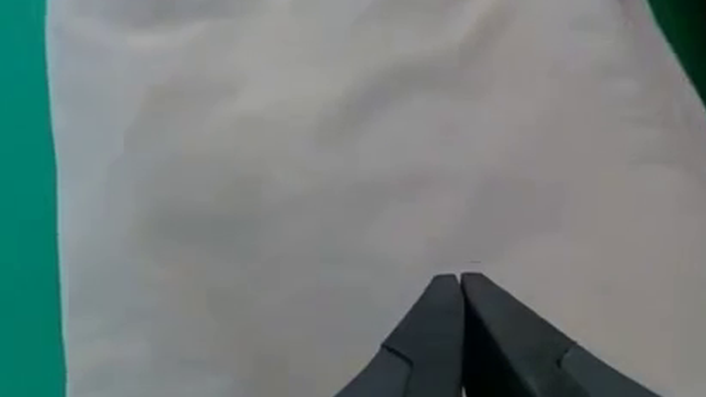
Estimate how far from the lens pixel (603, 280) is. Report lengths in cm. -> The range from the camera to pixel (603, 280) is 20.1 centimetres.
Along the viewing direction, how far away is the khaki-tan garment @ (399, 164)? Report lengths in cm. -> The distance from the camera to the khaki-tan garment @ (399, 164) is 21.4 centimetres.
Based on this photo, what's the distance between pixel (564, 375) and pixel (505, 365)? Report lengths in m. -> Pixel (564, 375) and pixel (505, 365) are 0.008 metres apart.
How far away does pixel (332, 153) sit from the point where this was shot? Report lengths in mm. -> Measured from the camera, pixel (332, 153) is 215 millimetres away.
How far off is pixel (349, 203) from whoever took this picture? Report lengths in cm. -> Pixel (349, 203) is at a depth of 20.9 centimetres.
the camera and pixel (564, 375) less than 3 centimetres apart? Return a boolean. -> false
